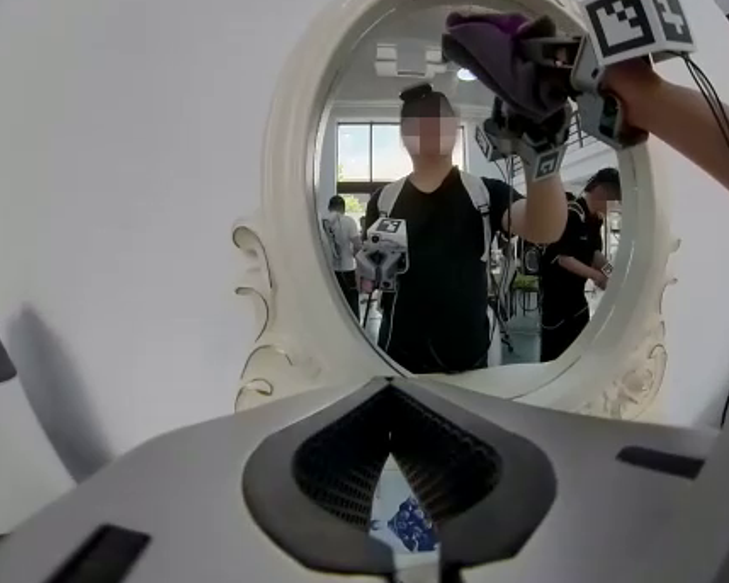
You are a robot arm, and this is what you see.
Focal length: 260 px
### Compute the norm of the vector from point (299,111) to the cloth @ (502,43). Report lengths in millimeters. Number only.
245

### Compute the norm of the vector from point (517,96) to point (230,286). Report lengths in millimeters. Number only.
404

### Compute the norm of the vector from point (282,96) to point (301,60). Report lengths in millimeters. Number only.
46

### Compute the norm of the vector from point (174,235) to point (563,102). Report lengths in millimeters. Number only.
488

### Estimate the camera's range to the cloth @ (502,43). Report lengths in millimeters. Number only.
185

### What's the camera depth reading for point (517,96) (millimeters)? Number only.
220

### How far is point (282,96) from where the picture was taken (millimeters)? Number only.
213

